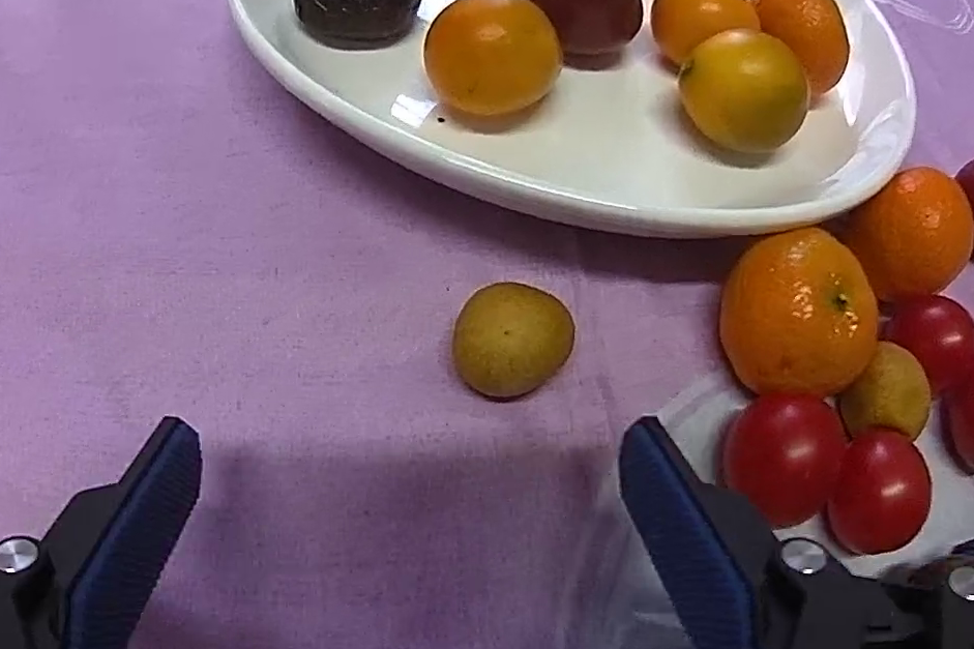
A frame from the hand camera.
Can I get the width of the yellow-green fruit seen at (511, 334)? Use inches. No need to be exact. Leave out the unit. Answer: 1
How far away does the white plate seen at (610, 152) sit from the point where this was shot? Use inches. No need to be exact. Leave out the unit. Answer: 7
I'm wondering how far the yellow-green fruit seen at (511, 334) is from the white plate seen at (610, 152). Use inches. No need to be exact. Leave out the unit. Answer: 3
